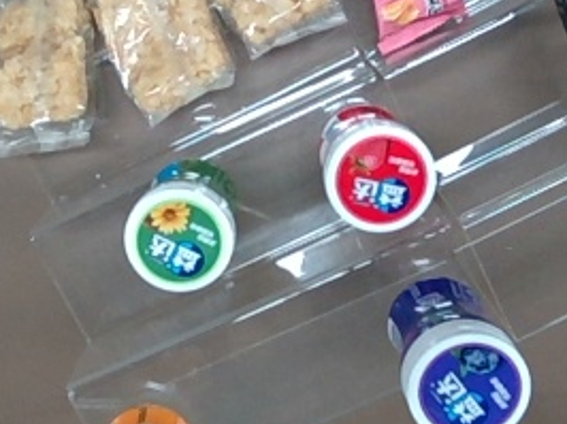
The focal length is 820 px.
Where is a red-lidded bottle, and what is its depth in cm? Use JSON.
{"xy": [378, 173], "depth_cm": 40.6}
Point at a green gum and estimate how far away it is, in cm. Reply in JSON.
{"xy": [180, 235], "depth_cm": 41.3}
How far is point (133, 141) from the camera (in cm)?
57.0
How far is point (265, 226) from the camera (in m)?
0.583
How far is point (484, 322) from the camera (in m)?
0.370
